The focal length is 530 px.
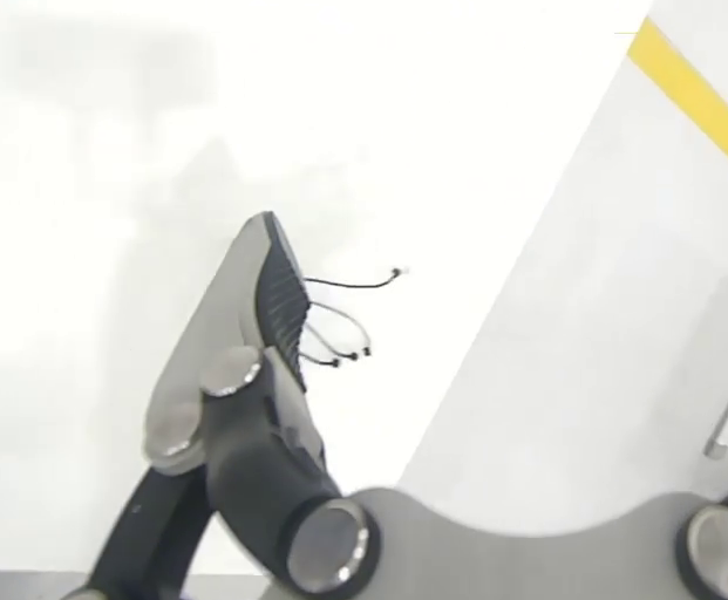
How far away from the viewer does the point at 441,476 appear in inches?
51.19

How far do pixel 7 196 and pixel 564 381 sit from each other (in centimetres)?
123.1

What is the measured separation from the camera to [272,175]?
29.3cm

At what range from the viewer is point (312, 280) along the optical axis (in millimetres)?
320

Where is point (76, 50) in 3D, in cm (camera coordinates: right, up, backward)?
(-11.8, 11.0, -25.5)

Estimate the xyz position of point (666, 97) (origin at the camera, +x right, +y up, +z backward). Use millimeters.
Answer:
(699, 464, -1039)

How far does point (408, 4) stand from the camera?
26.7cm

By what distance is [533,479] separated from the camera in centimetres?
138.8

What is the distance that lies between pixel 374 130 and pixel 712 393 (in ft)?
5.327

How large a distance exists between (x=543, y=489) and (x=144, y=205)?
4.480 feet

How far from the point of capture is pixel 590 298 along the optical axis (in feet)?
3.984

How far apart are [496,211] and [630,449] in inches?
54.72

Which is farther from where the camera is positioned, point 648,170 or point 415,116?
point 648,170

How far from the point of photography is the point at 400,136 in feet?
0.976

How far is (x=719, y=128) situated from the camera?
1.106 m

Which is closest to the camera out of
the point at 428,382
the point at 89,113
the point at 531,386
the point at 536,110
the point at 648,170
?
the point at 89,113

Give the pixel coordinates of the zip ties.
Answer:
(366, 350)

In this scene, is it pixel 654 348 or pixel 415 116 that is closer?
pixel 415 116
